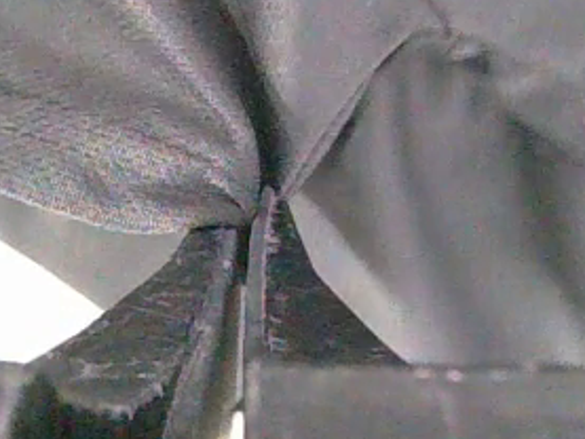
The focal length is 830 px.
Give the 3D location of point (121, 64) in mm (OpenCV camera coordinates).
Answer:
(-31, -28, 147)

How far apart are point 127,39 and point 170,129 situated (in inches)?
0.72

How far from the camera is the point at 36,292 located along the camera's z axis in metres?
0.210

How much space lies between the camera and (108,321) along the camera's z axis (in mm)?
91

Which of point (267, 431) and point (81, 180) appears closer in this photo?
point (267, 431)

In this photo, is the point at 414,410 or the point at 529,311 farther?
the point at 529,311

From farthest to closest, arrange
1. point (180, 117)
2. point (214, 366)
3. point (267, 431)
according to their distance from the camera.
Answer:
1. point (180, 117)
2. point (214, 366)
3. point (267, 431)

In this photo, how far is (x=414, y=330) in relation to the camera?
177mm

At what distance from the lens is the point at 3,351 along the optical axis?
230mm

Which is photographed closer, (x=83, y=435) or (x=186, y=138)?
(x=83, y=435)

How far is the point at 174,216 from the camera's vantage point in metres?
0.153

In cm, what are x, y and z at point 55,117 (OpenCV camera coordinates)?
(-4.5, -2.0, 15.6)

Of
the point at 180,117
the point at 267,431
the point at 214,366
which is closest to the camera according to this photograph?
the point at 267,431

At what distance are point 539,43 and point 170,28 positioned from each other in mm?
62

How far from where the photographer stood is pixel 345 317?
9.2cm

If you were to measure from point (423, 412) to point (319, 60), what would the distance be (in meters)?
0.114

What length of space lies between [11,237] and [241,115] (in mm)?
82

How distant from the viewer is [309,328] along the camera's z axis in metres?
0.089

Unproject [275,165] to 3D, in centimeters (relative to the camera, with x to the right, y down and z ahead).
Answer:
(-0.3, -1.0, 15.2)

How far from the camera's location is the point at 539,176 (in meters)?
0.151

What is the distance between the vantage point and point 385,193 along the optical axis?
159mm

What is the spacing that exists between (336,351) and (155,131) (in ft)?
0.264

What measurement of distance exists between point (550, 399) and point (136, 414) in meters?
0.022
